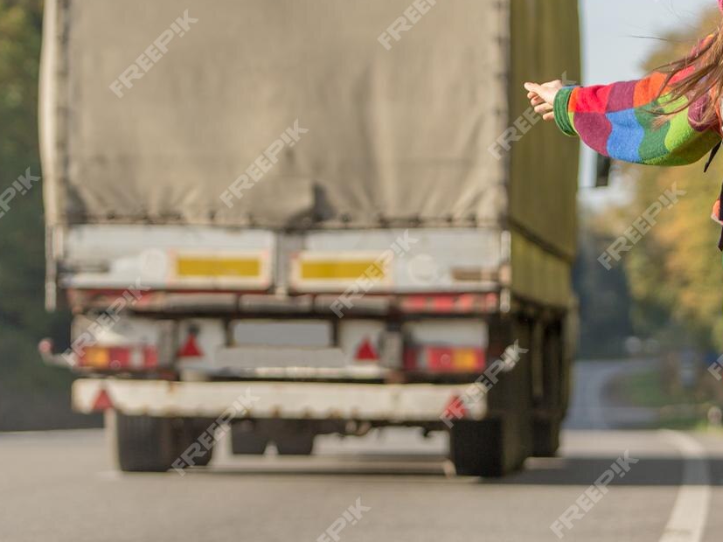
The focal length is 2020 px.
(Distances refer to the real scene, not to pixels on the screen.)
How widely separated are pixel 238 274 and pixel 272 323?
0.39 m

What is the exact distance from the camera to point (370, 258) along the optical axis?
12.5 m

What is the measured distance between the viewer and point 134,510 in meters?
11.2

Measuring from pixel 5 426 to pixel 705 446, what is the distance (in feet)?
77.6

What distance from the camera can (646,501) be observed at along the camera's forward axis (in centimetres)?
1203

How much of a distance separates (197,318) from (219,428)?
2084mm

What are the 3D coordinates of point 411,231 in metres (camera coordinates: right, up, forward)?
(0.31, 0.25, 12.52)

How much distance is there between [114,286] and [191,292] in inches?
18.8

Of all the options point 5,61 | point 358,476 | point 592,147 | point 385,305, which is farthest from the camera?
point 5,61

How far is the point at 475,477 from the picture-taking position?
561 inches

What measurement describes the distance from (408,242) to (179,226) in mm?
1445

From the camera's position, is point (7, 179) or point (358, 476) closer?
point (358, 476)

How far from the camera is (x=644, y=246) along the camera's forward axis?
7145cm

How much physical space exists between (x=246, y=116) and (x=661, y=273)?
191ft

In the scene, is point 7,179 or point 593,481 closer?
point 593,481

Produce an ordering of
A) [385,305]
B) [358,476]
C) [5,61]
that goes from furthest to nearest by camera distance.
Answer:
[5,61] → [358,476] → [385,305]

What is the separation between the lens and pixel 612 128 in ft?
15.7

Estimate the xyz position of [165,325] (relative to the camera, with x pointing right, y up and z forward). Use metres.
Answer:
(-1.24, -0.35, 12.84)

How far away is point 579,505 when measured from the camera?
11.7m

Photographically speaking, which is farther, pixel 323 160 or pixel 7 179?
pixel 7 179

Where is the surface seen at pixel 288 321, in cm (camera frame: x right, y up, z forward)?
(-46, -32, 1271)

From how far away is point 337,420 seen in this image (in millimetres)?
13341

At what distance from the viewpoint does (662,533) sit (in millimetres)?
9846
